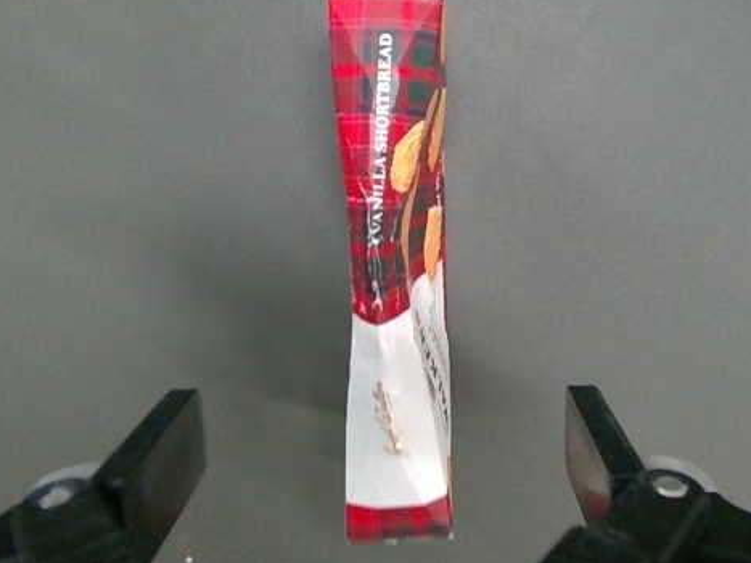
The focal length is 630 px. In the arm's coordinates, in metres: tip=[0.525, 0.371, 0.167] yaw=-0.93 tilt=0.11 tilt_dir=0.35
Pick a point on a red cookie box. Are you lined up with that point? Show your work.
Red cookie box: at (393, 266)
Spot straight below the gripper: (385, 330)
Gap right in the image ≈ 0.003 m
Gap up in the image ≈ 0.023 m
Image right, in the arm's axes = (cos(yaw), sin(yaw)) = (cos(-0.93), sin(-0.93)) = (0.598, -0.802)
Image up, in the arm's axes = (-sin(yaw), cos(yaw)) = (0.802, 0.598)
Move = gap right × image right + gap up × image up = 0.003 × (0.598, -0.802) + 0.023 × (0.802, 0.598) = (0.020, 0.011) m
Goal = tip + move = (0.525, 0.371) + (0.020, 0.011) = (0.545, 0.382) m
Length of the move = √(0.020² + 0.011²) = 0.023 m
Lined up (within 0.02 m)? 0.023 ≥ 0.02, so no
